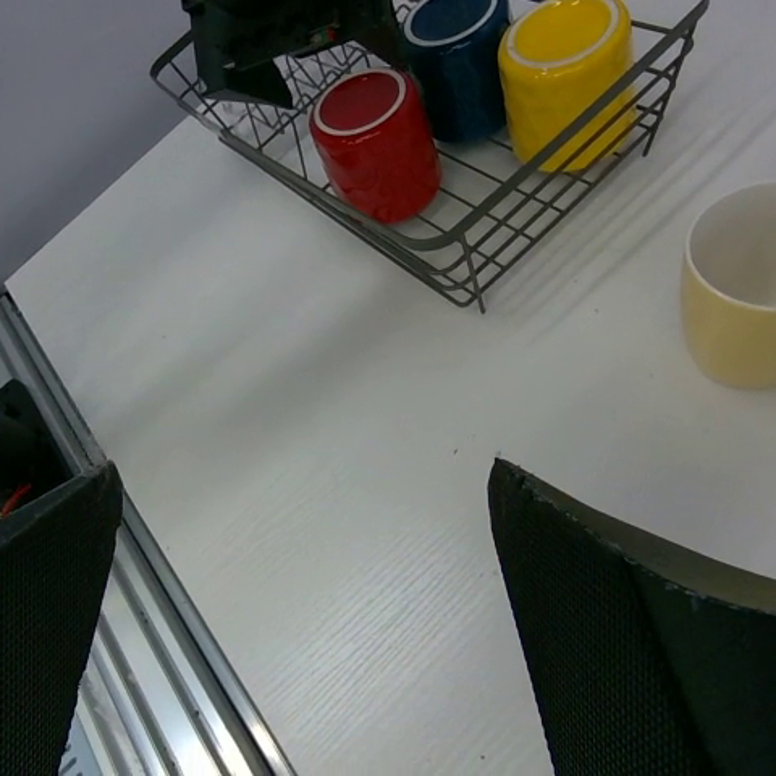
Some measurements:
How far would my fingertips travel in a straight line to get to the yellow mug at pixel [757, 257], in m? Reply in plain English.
The gap from the gripper tips to the yellow mug at pixel [757, 257] is around 0.328 m.
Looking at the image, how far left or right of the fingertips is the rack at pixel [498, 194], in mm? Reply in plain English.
To line the gripper up with the rack at pixel [498, 194], it needs to move 114 mm to the right.
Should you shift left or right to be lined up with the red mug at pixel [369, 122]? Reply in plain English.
The lateral correction needed for the red mug at pixel [369, 122] is to the right.
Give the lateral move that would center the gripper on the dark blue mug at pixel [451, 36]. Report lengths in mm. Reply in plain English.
The left/right gap between the gripper fingers and the dark blue mug at pixel [451, 36] measures 106 mm to the right.
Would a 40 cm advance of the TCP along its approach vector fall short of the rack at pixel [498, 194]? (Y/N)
N.
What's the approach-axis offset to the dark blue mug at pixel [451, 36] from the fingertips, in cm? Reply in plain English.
For the fingertips to be even with the dark blue mug at pixel [451, 36], the arm must advance 40.5 cm.
